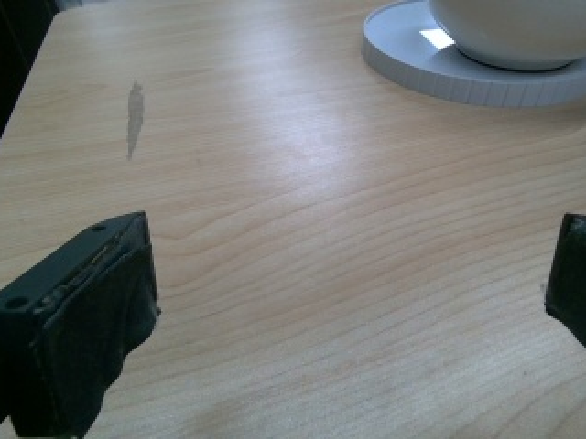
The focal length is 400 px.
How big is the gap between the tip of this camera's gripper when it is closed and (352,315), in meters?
0.043

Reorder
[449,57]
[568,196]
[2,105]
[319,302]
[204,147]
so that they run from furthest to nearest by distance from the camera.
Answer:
1. [2,105]
2. [449,57]
3. [204,147]
4. [568,196]
5. [319,302]

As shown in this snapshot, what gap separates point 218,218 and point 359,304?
0.073 metres

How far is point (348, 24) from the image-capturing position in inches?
13.44

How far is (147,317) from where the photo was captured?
0.089 m

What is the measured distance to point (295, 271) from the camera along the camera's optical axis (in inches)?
6.04

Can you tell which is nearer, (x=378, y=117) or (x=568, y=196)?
(x=568, y=196)

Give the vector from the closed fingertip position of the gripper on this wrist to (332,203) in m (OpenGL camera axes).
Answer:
(0.003, 0.009, -0.069)

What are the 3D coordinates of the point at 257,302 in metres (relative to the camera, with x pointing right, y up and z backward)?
(-0.013, -0.030, -0.144)

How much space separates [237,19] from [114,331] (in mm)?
347

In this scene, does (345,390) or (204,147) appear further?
(204,147)

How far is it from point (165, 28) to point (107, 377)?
345 millimetres

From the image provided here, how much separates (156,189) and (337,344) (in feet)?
0.379

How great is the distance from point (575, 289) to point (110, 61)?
0.324 meters

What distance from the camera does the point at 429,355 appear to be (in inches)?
4.99

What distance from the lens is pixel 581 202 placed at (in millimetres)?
173

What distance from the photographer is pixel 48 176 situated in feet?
0.666

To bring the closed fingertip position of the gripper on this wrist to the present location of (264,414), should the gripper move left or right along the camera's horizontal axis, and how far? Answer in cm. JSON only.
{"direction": "left", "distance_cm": 2.3}

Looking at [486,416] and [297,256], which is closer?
[486,416]

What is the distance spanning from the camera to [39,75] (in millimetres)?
288

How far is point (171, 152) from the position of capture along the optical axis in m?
0.214

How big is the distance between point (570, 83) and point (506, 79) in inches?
1.56

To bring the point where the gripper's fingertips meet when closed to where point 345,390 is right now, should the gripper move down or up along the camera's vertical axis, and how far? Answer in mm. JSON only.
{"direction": "down", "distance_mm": 50}

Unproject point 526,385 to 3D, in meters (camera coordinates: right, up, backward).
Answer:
(0.072, -0.051, -0.118)

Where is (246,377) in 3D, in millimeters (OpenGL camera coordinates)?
(-14, -50, -125)

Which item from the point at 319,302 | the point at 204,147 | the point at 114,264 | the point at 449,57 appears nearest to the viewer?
the point at 114,264

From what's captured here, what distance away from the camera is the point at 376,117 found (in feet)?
0.758
